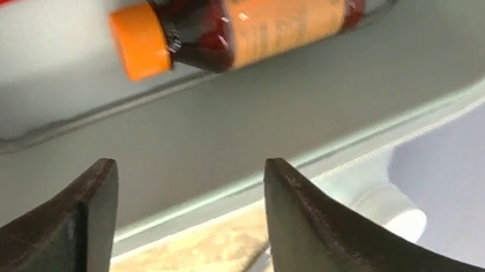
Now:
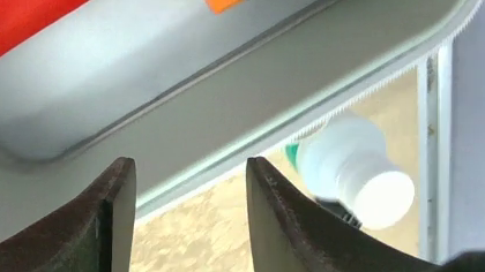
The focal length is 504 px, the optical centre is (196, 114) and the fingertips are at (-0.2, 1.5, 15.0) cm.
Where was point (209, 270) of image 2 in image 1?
[158, 266]
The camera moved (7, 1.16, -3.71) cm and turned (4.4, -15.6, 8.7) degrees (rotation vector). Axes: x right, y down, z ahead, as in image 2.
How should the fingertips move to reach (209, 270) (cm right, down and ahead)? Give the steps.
In image 1: (158, 266)
Lens distortion: small
Without the rotation = (158, 266) rotated by (-4.4, 15.6, -8.7) degrees = (325, 307)
Disparity in x = 325 - 209 = 116 px
Pixels from centre = 325 - 196 = 129 px
Depth = (focal length * move right - pixels from centre * move ahead) / disparity = (504 * 7 - 129 * (-3.71)) / 116 = (3528 - (-478.59)) / 116 = 4006.59 / 116 = 34.5 cm
Right of the camera = (x - centre x) * depth / focal length = (209 - 196) * 34.5 / 504 = 0.9 cm
Down from the camera = (y - centre y) * depth / focal length = (270 - 114) * 34.5 / 504 = 10.7 cm
From the fingertips = (right, down, depth) - fingertips = (0.9, 10.7, 34.5) - (-0.2, 1.5, 15.0) = (1.1, 9.2, 19.5) cm
Between the fingers? no
